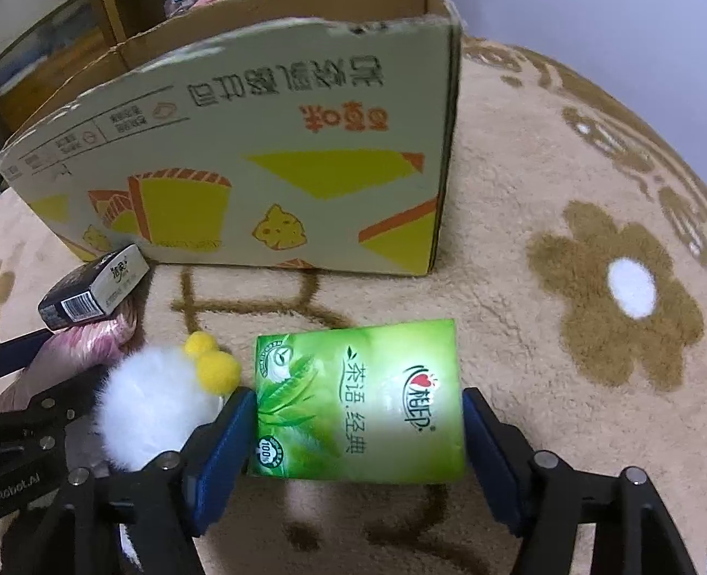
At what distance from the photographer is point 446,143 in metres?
0.091

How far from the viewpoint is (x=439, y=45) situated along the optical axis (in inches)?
2.55

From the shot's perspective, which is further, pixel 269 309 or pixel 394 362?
pixel 269 309

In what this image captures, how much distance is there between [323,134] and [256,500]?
0.439 ft

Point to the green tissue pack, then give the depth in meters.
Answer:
(358, 401), 0.100 meters

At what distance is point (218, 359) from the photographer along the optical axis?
0.366 feet

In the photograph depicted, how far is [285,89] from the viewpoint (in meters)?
0.080

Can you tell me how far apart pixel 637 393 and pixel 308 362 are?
156mm

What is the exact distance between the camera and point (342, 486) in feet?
0.371

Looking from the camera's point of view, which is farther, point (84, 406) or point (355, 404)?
point (84, 406)

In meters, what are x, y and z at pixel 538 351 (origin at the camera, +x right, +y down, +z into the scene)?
(0.082, 0.028, 0.132)

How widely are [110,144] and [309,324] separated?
0.116 metres

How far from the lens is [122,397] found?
91 millimetres

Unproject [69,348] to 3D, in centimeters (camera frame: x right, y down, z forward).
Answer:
(-14.8, 2.9, 12.7)

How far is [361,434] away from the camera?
0.096 meters

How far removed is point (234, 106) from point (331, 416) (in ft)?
0.326

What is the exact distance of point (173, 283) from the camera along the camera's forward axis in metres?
0.167

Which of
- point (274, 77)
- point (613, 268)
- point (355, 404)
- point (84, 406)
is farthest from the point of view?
point (613, 268)
